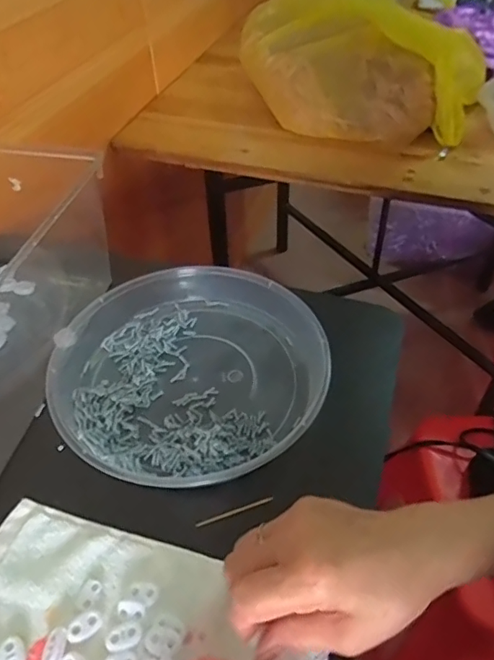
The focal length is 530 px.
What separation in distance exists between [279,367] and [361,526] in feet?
0.66

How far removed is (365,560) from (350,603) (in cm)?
2.2

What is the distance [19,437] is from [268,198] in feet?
4.21

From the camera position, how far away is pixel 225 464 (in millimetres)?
420

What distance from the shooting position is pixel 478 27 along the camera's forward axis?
0.83m

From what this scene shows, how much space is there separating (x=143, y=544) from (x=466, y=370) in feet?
3.60

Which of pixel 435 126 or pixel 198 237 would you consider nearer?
pixel 435 126

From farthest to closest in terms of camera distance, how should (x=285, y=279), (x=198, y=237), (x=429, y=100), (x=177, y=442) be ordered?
(x=285, y=279) > (x=198, y=237) > (x=429, y=100) > (x=177, y=442)

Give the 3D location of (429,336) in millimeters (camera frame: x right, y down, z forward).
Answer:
(470, 15, 1343)

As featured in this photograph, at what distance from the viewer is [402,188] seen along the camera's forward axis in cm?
74.7

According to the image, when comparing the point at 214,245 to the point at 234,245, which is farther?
the point at 234,245

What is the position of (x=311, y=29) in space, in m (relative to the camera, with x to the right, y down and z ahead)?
(0.115, -0.533, 0.903)

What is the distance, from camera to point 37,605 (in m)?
0.36

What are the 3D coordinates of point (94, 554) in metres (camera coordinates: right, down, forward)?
(-0.105, 0.154, 0.377)

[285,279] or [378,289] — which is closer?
[378,289]

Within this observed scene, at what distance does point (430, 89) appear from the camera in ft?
2.59

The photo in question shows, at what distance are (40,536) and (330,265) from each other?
52.21 inches

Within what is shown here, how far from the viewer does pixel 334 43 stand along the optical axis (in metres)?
0.88

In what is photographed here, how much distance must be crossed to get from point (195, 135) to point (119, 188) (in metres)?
0.34

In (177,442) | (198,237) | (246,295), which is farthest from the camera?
(198,237)

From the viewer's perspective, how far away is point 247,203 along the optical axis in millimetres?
1650

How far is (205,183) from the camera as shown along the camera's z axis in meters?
1.08

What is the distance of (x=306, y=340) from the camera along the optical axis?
503mm
